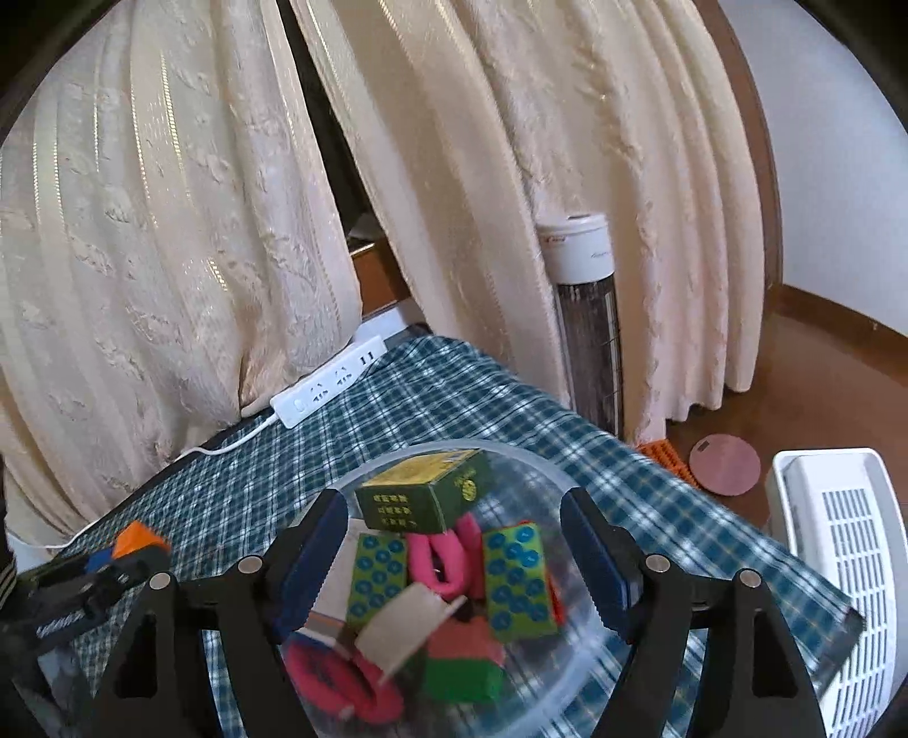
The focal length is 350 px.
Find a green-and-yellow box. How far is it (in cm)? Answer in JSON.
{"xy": [428, 493], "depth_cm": 18.4}
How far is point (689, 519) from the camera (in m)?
0.172
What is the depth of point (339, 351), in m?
0.480
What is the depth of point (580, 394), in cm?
65.4
